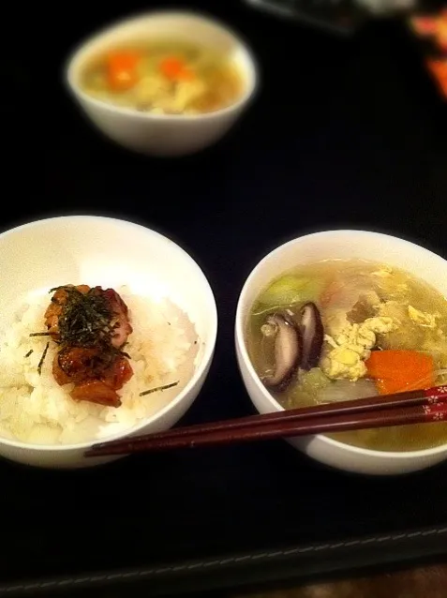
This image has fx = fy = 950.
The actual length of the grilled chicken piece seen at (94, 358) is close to 6.1 cm.
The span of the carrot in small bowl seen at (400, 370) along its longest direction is 3.4 cm.
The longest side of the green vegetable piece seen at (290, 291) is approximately 3.4 cm.
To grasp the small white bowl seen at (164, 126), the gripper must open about 11.2 cm.
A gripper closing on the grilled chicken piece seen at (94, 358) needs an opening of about 3.7 cm.
